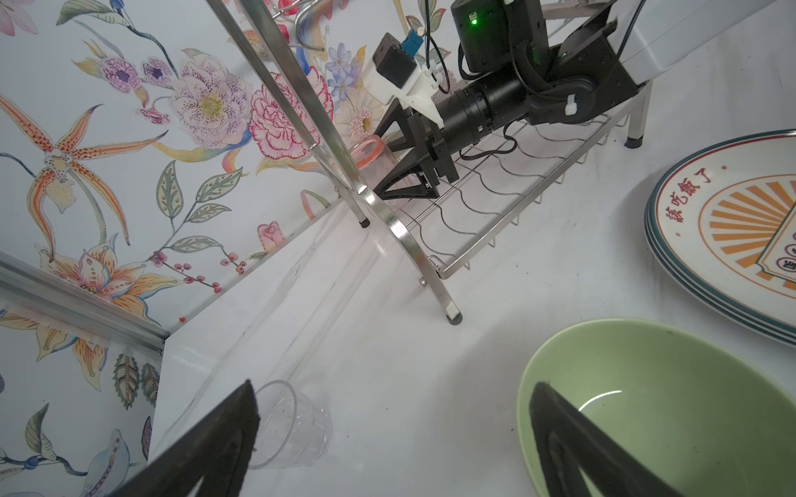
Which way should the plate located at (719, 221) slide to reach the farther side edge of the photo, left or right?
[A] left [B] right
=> [A]
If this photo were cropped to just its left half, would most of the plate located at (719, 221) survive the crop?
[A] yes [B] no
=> [B]
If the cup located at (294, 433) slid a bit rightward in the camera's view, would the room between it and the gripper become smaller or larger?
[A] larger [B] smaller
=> [B]
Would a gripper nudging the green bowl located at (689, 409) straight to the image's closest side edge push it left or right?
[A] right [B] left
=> [A]
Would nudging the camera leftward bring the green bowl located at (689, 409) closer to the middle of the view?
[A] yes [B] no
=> [B]
